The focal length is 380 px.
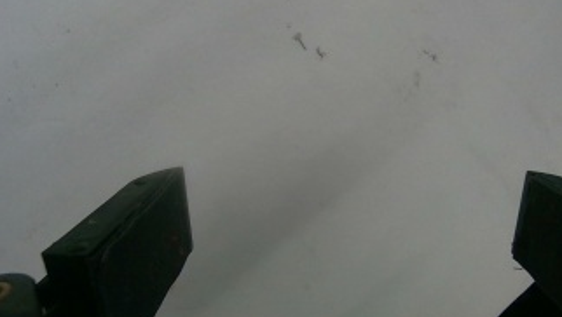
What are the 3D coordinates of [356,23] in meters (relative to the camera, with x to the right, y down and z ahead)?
(0.033, -0.058, 0.161)

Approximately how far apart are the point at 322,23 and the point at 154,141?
83 millimetres

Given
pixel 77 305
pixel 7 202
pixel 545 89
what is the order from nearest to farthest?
pixel 77 305
pixel 7 202
pixel 545 89

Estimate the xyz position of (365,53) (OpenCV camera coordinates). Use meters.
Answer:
(0.037, -0.046, 0.164)

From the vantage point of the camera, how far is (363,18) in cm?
16.2

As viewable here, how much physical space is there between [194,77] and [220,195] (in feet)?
0.16

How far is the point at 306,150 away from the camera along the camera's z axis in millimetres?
162

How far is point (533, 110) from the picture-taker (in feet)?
0.64

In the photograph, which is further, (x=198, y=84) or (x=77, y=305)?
(x=198, y=84)

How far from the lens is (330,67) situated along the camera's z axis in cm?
16.0

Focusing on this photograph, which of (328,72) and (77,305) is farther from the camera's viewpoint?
(328,72)

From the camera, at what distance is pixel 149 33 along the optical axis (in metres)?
0.15

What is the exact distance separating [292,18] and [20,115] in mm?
107

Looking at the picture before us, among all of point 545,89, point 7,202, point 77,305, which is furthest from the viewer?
point 545,89

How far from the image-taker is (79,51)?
145 mm

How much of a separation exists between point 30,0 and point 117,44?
0.03 meters

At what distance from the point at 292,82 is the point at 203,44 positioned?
0.124ft

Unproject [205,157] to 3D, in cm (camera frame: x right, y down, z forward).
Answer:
(-3.0, 0.0, 15.3)

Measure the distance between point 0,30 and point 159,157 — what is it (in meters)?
0.07

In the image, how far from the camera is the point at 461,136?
0.18 m

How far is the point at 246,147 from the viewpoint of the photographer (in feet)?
0.51

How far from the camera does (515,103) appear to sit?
0.19 meters
